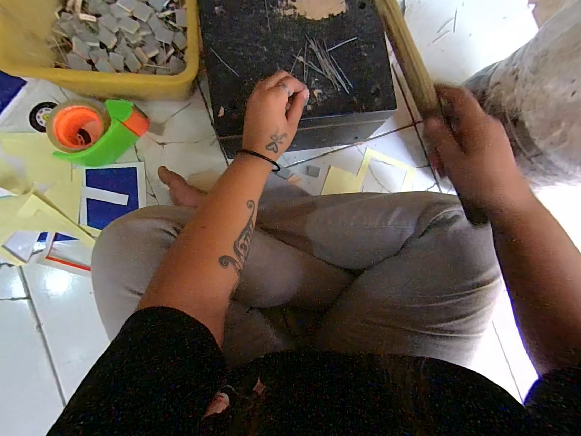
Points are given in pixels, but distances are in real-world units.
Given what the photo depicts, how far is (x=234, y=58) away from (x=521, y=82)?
38.0 cm

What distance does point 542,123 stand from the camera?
11.71 inches

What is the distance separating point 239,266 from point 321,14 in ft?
1.29

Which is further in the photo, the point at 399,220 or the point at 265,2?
the point at 265,2

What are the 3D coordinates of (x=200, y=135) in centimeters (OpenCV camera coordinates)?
(-17.5, -16.1, 47.9)

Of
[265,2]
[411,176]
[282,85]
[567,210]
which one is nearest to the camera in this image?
[282,85]

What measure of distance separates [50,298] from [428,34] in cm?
92.8

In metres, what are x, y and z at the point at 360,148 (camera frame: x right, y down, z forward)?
(0.144, -0.145, 0.509)

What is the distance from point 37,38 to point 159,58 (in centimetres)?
17.0

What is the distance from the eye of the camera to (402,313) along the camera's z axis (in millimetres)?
322

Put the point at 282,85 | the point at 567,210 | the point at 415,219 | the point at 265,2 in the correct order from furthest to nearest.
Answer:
the point at 567,210 > the point at 265,2 > the point at 415,219 > the point at 282,85

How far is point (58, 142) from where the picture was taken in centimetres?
40.5

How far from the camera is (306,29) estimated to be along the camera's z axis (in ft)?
1.21

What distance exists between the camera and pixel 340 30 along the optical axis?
1.235 feet

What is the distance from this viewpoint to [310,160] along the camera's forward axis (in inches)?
19.39

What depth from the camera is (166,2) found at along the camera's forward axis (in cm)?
42.8

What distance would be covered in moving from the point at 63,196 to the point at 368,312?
55.8 cm

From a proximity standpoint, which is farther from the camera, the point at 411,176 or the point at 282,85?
the point at 411,176

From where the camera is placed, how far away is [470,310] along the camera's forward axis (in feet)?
0.99

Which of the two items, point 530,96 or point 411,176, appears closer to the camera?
point 530,96

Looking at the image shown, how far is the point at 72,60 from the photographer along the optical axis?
38.7 centimetres

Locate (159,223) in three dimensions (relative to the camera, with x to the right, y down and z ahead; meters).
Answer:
(-0.154, 0.006, 0.289)

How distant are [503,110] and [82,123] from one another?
68.7cm
